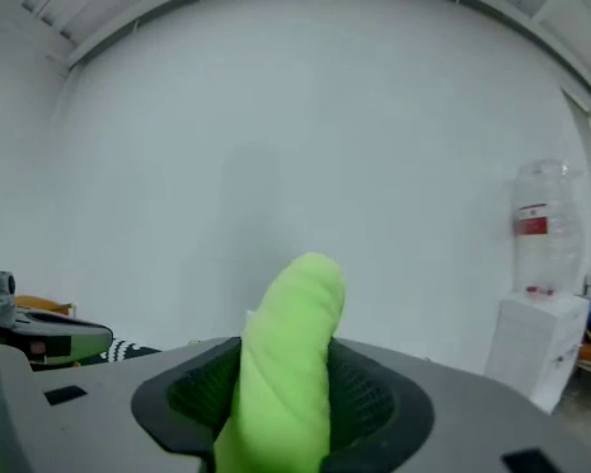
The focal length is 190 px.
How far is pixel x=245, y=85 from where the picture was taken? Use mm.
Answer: 642 millimetres.
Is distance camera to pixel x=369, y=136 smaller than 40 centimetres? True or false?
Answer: False.
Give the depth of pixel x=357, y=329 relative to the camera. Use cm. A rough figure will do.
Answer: 59 centimetres.
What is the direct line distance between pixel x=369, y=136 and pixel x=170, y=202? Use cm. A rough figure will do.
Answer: 75 centimetres.
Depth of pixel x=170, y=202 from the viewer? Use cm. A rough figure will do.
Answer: 64 centimetres.
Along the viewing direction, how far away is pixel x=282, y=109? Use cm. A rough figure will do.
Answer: 63 centimetres.
